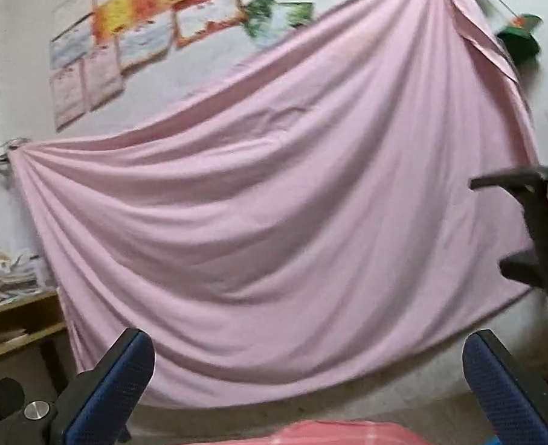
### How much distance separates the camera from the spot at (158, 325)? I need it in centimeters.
116.0

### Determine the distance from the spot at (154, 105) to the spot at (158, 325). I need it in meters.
0.756

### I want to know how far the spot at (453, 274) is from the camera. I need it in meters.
0.985

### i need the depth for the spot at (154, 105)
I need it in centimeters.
122.8

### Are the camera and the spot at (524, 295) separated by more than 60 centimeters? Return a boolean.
True

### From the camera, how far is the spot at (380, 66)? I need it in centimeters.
100.1

